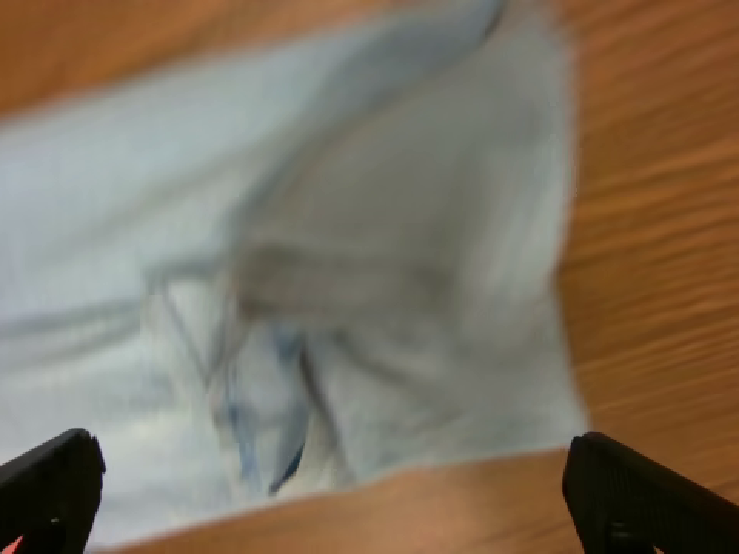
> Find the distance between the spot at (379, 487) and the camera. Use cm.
25.4 centimetres
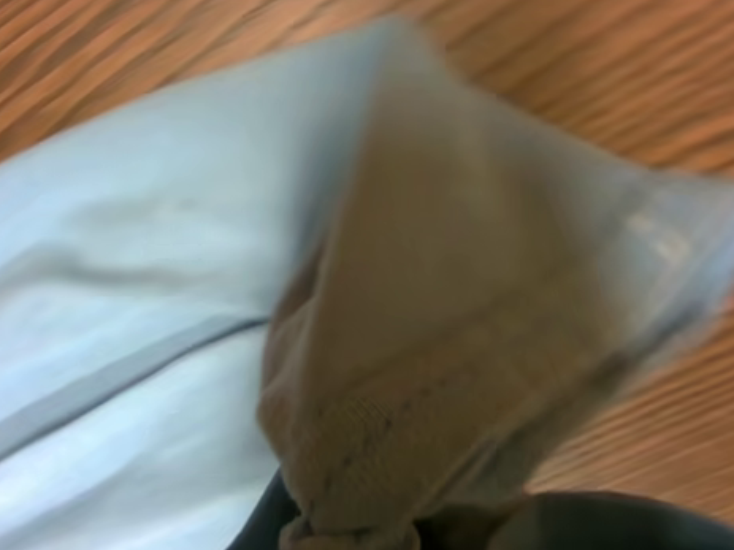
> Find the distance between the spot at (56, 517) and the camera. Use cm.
19.7 centimetres
